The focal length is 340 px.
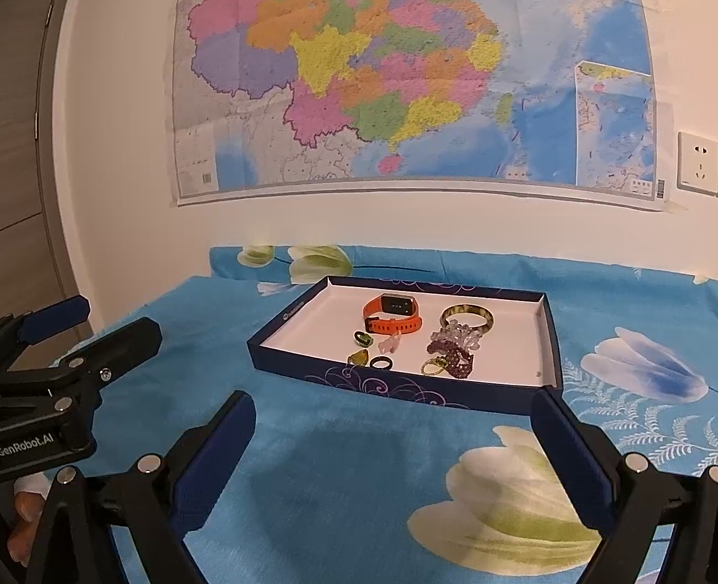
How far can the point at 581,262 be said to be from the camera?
0.426 m

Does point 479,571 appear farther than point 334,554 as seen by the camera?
No

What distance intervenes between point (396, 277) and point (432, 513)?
382 millimetres

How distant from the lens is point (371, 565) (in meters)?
0.149

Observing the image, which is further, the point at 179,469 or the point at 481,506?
the point at 481,506

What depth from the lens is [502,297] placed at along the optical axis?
0.397 m

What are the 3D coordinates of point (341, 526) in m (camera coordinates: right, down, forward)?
(-0.015, 0.147, 0.177)

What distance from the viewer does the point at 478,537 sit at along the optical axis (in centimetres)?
15.6

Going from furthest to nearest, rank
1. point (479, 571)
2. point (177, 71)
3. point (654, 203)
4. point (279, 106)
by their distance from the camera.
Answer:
point (177, 71) > point (279, 106) > point (654, 203) > point (479, 571)

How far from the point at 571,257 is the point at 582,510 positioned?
47.1 centimetres

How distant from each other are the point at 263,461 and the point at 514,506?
18.3 cm

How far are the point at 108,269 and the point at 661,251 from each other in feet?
4.787

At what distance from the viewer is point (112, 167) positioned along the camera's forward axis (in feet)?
2.485

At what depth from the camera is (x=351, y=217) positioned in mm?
548

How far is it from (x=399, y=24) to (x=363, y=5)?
0.072m

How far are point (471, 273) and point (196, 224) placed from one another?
22.92 inches

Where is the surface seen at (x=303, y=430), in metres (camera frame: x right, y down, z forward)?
(-0.047, 0.112, 0.260)

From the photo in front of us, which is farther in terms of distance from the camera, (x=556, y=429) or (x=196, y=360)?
(x=196, y=360)

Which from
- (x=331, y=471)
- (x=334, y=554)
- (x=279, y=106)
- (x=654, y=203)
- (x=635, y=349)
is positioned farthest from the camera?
(x=279, y=106)

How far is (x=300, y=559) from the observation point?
155mm

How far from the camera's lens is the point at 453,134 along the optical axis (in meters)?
0.437

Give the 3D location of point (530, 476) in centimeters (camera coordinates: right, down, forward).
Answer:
(11.6, 12.8, 18.7)

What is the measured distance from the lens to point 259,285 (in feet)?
1.827
